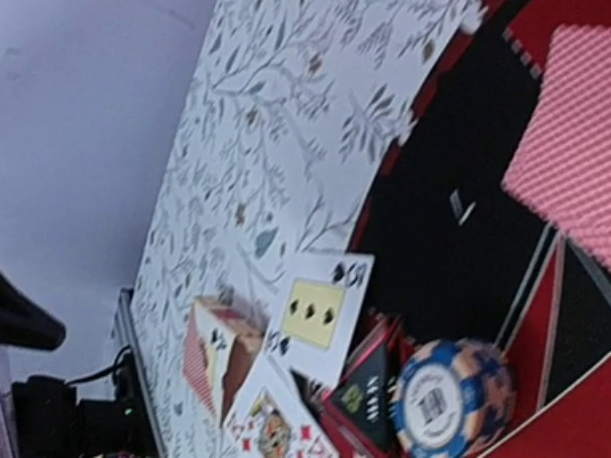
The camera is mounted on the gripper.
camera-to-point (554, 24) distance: 6.8 inches
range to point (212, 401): 13.4 inches
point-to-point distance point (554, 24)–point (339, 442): 8.1 inches
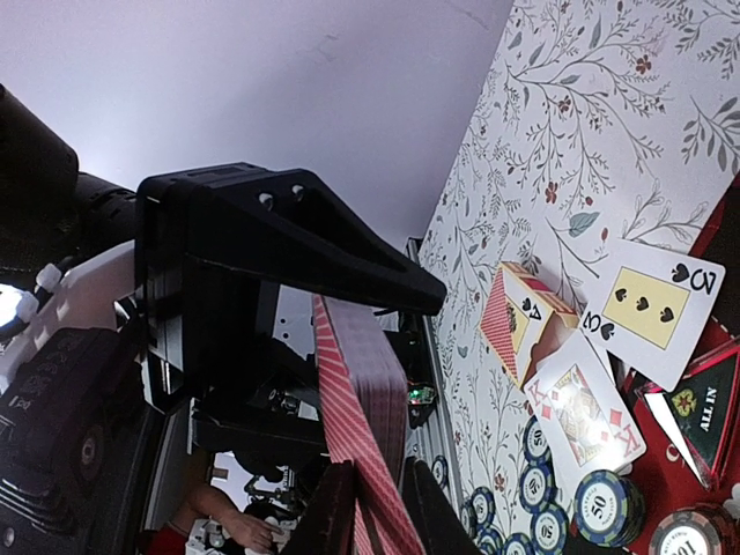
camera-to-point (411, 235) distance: 26.8 inches
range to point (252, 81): 19.3 inches
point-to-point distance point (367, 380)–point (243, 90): 21.1 inches
